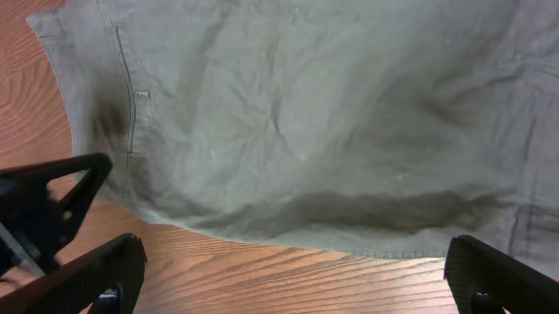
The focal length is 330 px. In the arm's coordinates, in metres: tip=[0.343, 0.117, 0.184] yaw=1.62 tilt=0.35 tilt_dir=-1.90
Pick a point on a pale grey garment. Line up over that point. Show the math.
Pale grey garment: pixel (352, 103)
Going straight down, the gripper lands at: (370, 109)
Offset right in the image ≈ -0.015 m
Offset up in the image ≈ 0.004 m
Image right, in the arm's axes = (cos(yaw), sin(yaw)) = (cos(1.62), sin(1.62)) = (-0.049, 0.999)
Image up, in the arm's axes = (-sin(yaw), cos(yaw)) = (-0.999, -0.049)
Move = offset right * image right + offset up * image up = -0.015 * (-0.049, 0.999) + 0.004 * (-0.999, -0.049) = (-0.003, -0.015) m
New position = tip + move = (0.343, 0.117) + (-0.003, -0.015) = (0.340, 0.102) m
Length of the move = sqrt((-0.003)^2 + (-0.015)^2) = 0.015 m
Lined up already (within 0.02 m)? 0.015 < 0.02, so yes
